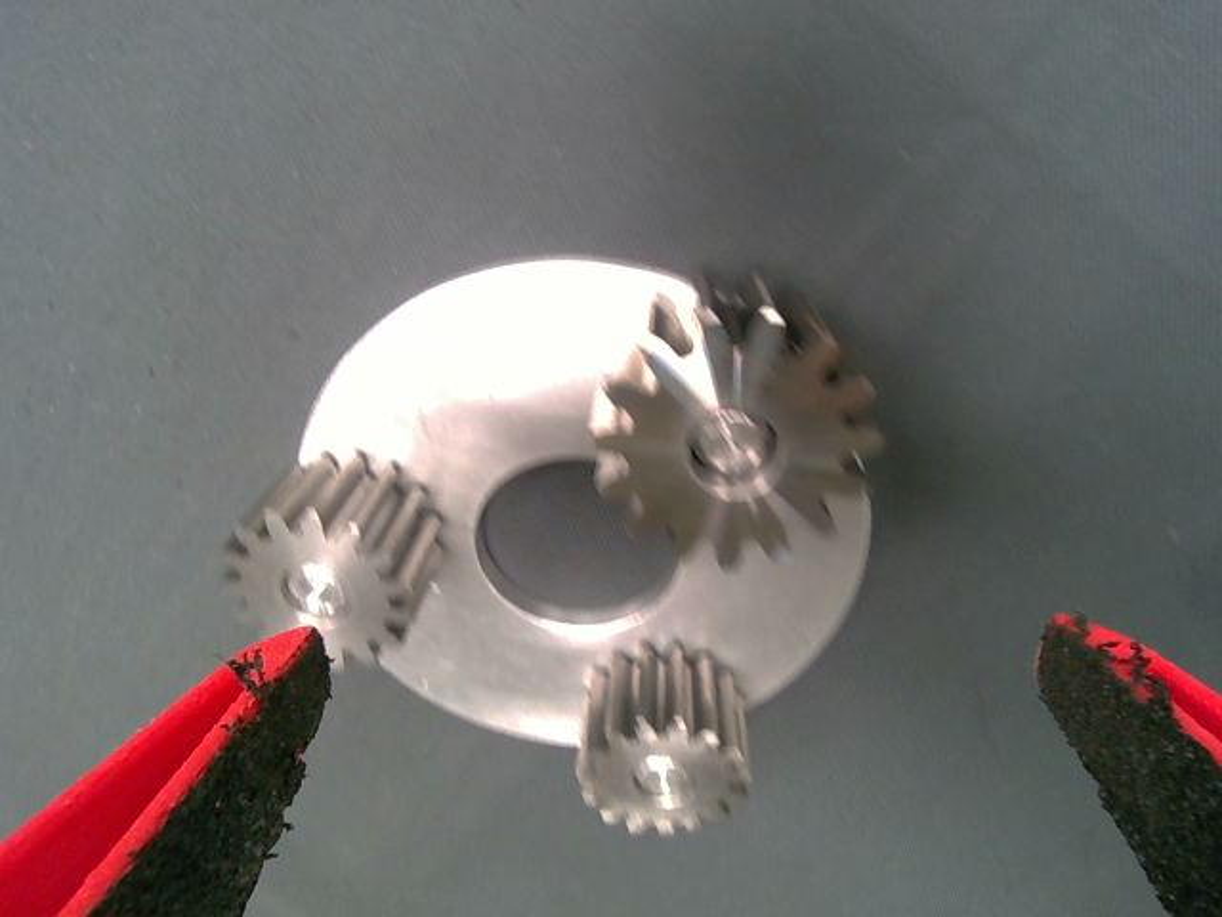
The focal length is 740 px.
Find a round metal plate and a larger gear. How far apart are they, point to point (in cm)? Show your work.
Round metal plate: at (472, 383), depth ~ 15.7 cm
Larger gear: at (722, 425), depth ~ 12.8 cm
Gap in the image plane ~ 5.0 cm
Depth gap = 15.7 - 12.8 = 2.9 cm
Total distance = sqrt(gap in the image plane**2 + depth gap**2) = sqrt(5.0**2 + 2.9**2) = 5.8 cm
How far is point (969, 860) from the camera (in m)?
0.24
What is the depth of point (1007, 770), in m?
0.22
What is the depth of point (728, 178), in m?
0.14
